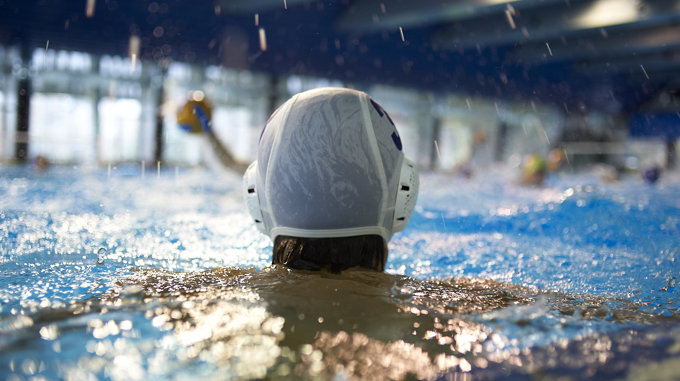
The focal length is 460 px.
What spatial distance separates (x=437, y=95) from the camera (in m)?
18.9

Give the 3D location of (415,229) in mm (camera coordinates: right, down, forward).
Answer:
(693, 360, 4230)

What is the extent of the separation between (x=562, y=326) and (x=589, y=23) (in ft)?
38.6

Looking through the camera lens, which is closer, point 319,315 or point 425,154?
point 319,315

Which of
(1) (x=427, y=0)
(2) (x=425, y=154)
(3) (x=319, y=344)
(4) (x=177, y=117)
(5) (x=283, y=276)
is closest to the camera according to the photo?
(3) (x=319, y=344)

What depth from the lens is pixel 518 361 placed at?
0.94m

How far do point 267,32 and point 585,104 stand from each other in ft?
56.5

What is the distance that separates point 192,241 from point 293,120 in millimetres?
1672

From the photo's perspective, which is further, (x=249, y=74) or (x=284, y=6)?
(x=249, y=74)

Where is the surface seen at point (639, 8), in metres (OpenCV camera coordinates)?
(6.55, -3.97, 10.02)

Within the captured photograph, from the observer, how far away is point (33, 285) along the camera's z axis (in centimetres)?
150

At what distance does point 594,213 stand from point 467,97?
53.5 feet

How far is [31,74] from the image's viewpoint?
1180 centimetres

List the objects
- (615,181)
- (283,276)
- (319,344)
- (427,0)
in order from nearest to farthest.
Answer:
(319,344) → (283,276) → (427,0) → (615,181)

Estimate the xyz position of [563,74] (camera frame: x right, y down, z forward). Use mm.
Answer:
(8157, -4246, 16750)

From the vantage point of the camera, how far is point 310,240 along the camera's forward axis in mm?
1662

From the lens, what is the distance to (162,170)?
13.0m

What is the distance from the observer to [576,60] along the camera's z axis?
16172mm

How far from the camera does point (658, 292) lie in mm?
1944

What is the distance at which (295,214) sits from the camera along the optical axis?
5.36ft

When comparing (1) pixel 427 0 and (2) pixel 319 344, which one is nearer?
(2) pixel 319 344

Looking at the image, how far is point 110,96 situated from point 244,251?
1664 centimetres

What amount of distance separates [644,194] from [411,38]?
785cm
